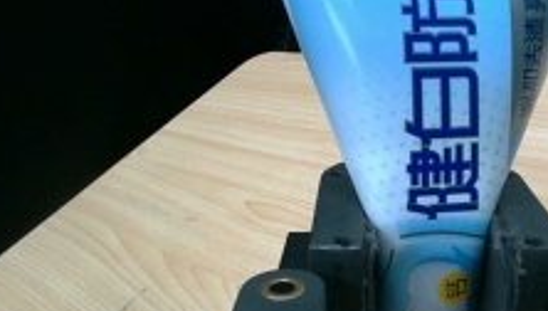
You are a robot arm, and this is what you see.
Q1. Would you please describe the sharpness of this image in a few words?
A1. Slightly soft, low resolution

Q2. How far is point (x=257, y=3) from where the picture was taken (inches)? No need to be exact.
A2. 66 inches.

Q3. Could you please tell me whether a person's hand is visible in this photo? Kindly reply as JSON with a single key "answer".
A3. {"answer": "no"}

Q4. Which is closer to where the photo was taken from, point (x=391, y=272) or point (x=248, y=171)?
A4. Point (x=391, y=272).

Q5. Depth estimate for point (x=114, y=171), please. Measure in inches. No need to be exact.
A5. 18 inches.

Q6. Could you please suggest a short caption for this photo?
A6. Blue tube held by a dark gripper

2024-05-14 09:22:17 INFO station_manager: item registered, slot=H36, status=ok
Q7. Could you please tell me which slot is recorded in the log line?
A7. The slot recorded in the log line is H36.

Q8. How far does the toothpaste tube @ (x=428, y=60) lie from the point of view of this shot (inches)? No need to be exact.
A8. 3 inches.

